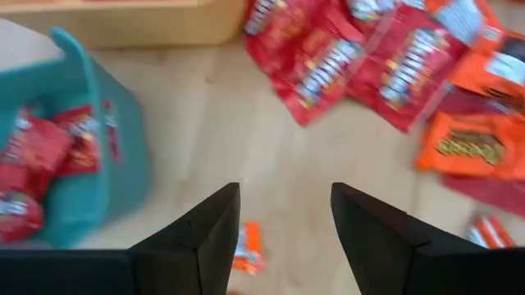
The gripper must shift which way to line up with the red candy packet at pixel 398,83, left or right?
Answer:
I'm going with right.
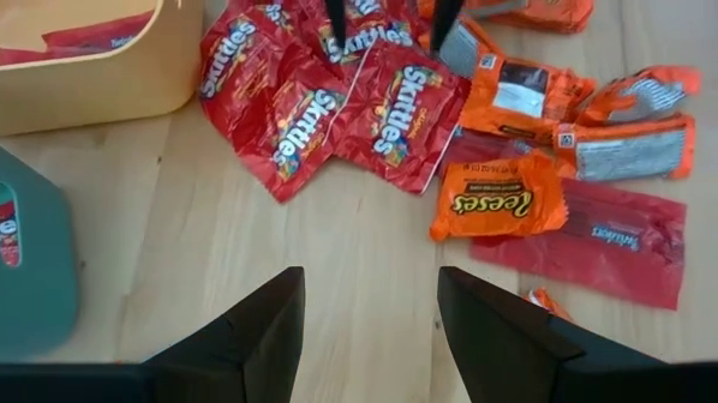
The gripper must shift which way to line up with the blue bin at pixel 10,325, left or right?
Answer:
I'm going with left.
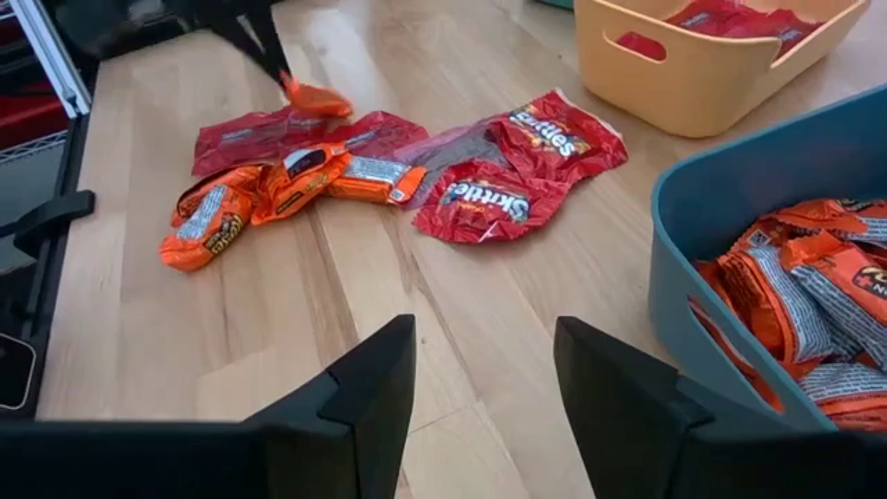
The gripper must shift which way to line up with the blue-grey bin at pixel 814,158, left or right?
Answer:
I'm going with right.
